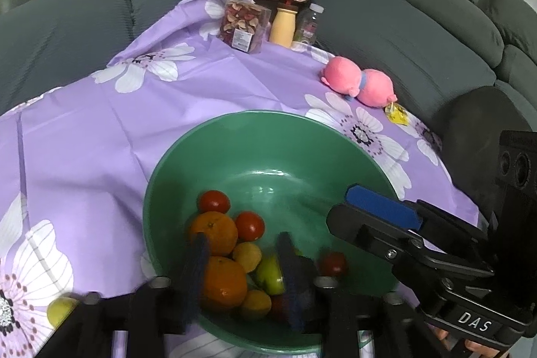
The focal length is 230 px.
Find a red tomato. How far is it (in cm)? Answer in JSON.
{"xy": [249, 223], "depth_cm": 20.5}
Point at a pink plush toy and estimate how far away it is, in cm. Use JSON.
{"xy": [370, 86], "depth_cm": 43.4}
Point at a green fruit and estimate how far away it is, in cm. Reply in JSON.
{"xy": [268, 275], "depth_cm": 17.5}
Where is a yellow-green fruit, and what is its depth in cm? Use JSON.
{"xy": [63, 306], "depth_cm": 12.4}
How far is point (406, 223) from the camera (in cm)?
12.8
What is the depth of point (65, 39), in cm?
31.3
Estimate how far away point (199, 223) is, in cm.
18.9
